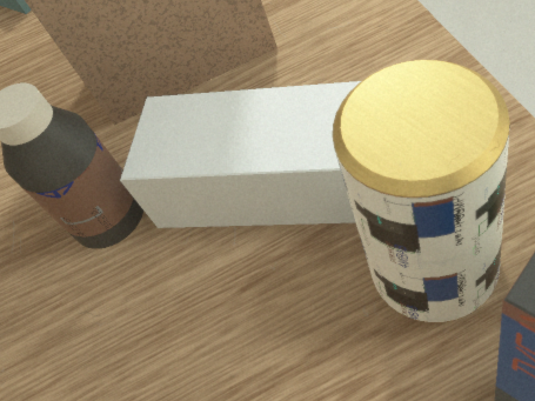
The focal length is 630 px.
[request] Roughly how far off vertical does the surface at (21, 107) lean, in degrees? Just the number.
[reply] 90
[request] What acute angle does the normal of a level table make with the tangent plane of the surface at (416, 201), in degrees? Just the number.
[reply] 2
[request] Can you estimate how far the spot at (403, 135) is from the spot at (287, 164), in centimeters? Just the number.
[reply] 10
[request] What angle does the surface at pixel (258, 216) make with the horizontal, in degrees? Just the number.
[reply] 90
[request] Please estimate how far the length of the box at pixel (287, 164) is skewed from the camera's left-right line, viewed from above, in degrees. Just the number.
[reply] 8
